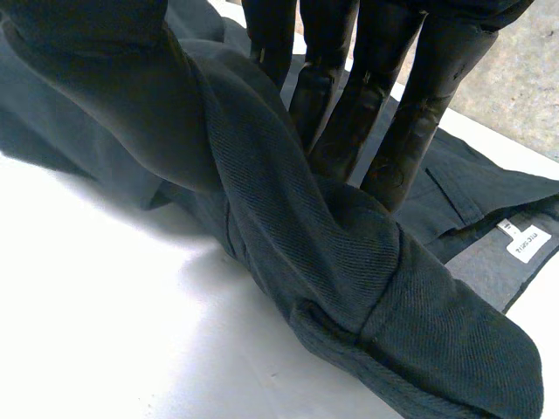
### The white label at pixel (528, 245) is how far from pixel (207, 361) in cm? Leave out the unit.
26.7

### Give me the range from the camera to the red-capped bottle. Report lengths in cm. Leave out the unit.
No red-capped bottle visible

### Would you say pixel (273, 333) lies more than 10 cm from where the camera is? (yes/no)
Yes

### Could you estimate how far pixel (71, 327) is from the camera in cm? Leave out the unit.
14.6

